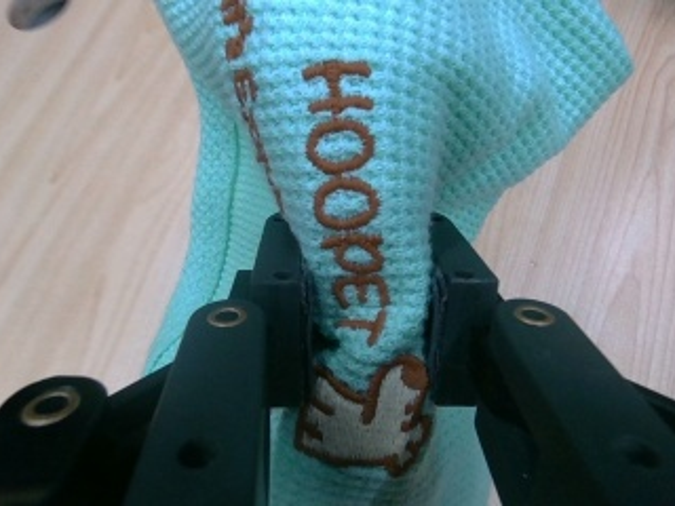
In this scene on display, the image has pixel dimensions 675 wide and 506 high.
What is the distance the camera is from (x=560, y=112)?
0.348 ft

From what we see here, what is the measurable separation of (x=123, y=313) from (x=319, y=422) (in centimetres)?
17.1

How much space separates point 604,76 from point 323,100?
0.067 meters

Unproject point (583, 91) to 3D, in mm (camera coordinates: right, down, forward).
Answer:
(55, -36, 104)

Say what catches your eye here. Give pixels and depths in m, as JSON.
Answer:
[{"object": "cloth", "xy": [372, 159], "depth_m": 0.080}]

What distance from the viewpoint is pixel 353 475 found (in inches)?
3.56

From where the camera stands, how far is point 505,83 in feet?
0.298

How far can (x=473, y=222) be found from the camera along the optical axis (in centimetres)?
12.1

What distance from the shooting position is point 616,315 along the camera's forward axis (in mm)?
193

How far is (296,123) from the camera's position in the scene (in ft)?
0.260

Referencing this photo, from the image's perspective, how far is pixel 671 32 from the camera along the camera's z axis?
0.234m

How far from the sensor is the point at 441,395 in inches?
3.42

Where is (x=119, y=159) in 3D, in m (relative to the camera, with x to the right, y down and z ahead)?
(-0.125, -0.054, 0.258)

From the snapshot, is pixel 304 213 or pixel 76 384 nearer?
pixel 76 384

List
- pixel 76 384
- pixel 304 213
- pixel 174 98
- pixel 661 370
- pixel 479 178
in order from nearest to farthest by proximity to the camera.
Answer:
pixel 76 384
pixel 304 213
pixel 479 178
pixel 661 370
pixel 174 98

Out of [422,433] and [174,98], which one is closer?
[422,433]

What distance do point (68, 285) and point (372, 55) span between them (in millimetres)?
221

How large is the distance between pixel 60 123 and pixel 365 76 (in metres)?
0.268
